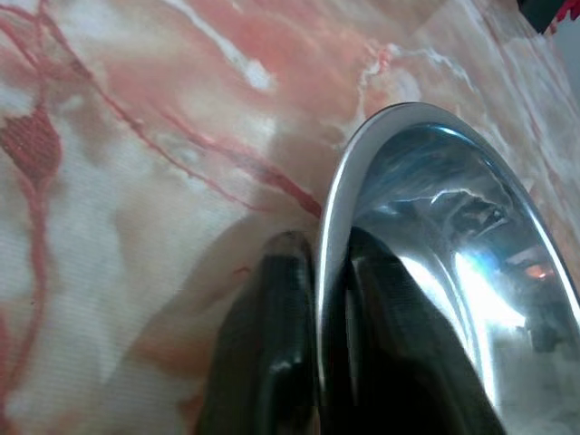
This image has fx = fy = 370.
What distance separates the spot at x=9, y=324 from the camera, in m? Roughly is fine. Looks like 0.08 meters.
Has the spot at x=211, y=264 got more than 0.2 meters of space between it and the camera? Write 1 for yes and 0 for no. 0
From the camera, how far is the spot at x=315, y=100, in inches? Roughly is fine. Close to 7 inches.
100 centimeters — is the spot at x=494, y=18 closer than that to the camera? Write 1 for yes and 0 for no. 1
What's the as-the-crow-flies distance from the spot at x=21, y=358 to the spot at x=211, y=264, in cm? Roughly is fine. My estimate is 5 centimeters.
